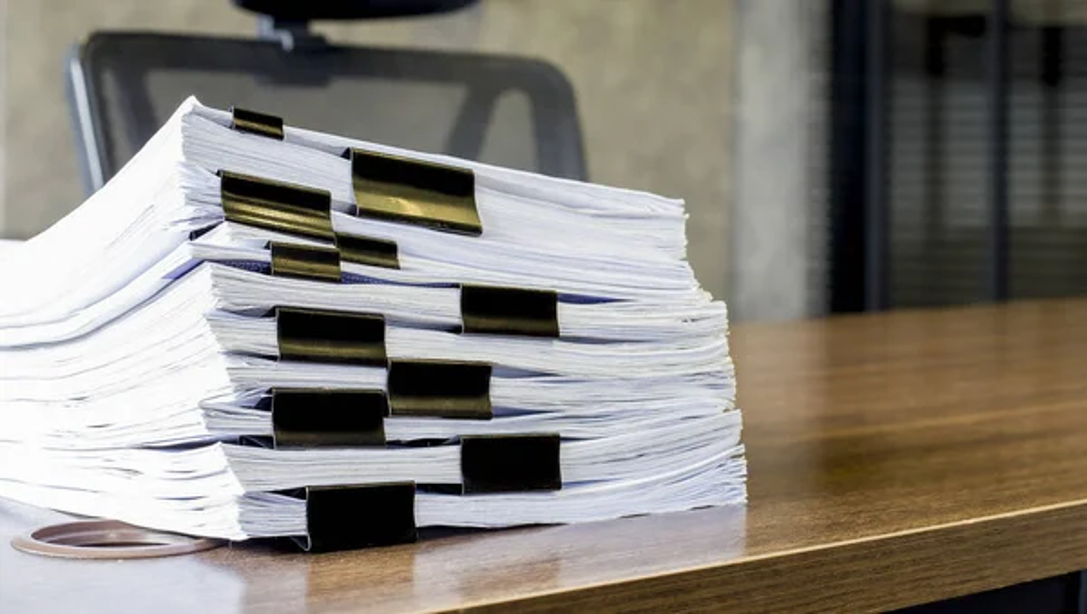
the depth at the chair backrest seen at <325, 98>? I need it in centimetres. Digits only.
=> 202.1
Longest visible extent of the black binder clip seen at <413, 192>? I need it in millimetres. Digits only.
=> 49
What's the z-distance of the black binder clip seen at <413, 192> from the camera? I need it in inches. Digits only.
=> 30.7
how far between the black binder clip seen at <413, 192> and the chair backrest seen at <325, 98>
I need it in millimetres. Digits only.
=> 1261
